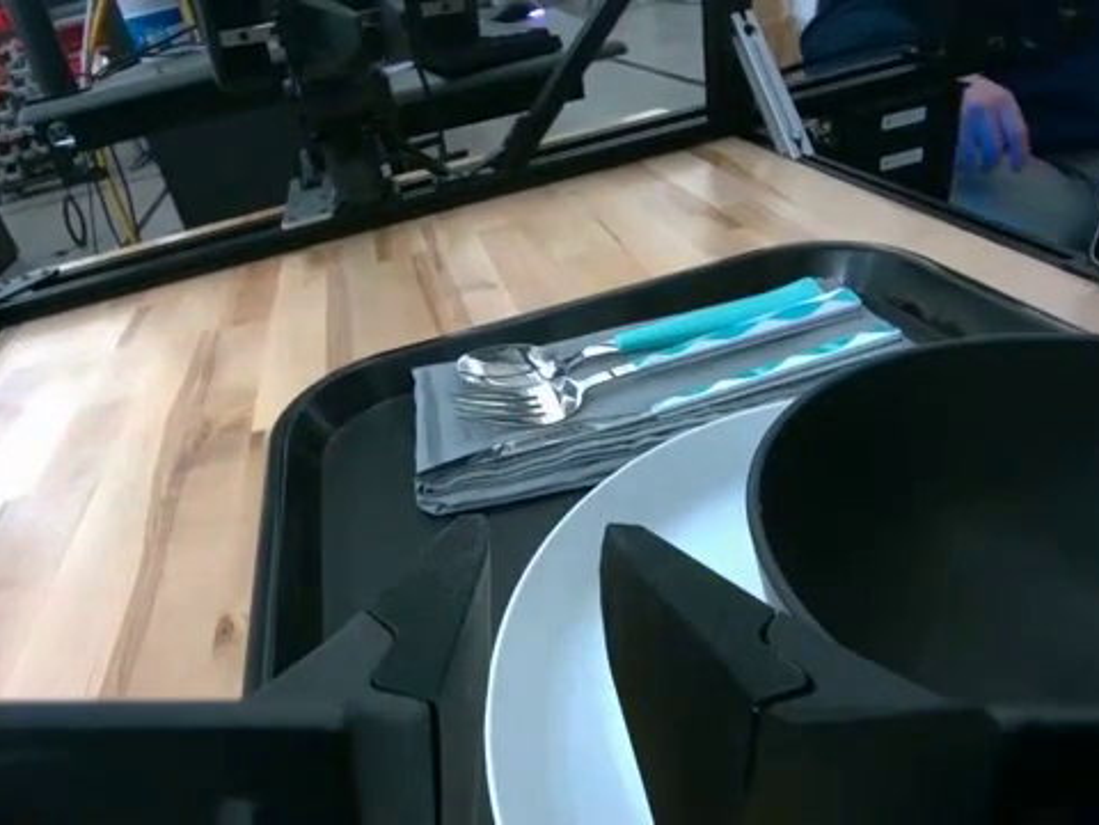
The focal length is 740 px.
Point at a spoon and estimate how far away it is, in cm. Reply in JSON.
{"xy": [504, 365], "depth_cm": 39.7}
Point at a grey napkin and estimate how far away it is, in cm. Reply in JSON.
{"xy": [571, 454], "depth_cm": 33.0}
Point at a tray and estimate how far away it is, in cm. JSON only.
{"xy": [346, 530], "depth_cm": 32.8}
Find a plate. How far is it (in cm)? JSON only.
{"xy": [559, 755], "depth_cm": 20.4}
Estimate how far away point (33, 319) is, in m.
0.665
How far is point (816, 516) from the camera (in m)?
0.198
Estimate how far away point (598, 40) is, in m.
0.629
